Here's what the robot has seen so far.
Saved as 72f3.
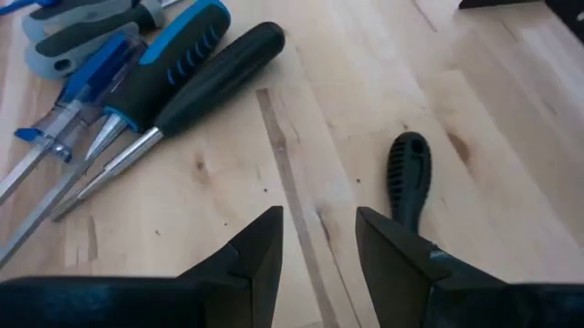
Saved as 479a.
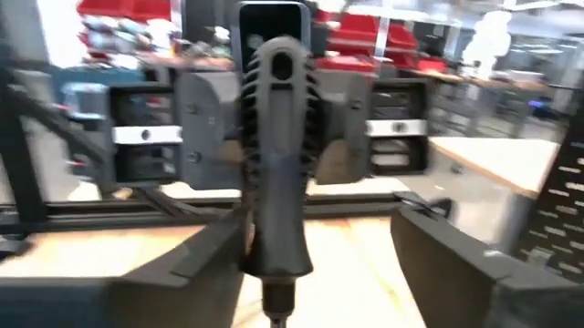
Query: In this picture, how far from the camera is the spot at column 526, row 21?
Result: About 366.3 centimetres.
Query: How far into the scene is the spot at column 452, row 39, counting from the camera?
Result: About 402.5 centimetres.
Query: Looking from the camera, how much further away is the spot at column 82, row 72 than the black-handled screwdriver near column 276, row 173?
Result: About 183.8 centimetres.
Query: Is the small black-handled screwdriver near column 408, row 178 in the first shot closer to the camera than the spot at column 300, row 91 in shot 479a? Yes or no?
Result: No.
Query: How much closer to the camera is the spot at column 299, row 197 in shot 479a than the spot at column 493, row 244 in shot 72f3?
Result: 8.9 centimetres.
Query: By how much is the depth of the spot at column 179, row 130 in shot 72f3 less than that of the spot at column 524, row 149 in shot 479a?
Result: 112.1 centimetres.
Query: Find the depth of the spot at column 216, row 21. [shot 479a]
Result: About 307.6 centimetres.
